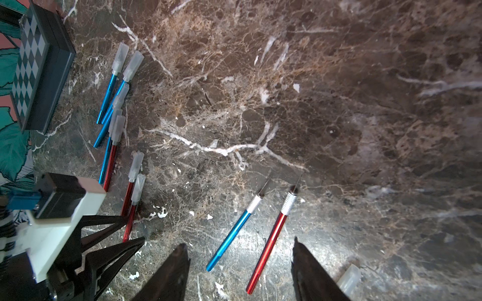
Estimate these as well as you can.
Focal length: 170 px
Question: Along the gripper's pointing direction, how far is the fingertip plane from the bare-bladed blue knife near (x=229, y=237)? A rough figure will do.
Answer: about 67 mm

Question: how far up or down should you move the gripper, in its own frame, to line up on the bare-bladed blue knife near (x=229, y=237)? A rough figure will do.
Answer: down by 73 mm

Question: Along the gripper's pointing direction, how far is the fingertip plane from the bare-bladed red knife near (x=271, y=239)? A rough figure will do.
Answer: about 51 mm

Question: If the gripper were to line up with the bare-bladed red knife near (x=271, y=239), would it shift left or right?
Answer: right

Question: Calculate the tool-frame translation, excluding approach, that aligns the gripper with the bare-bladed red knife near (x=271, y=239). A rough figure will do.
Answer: right by 31 mm, down by 55 mm

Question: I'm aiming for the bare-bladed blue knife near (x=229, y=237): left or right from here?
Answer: left

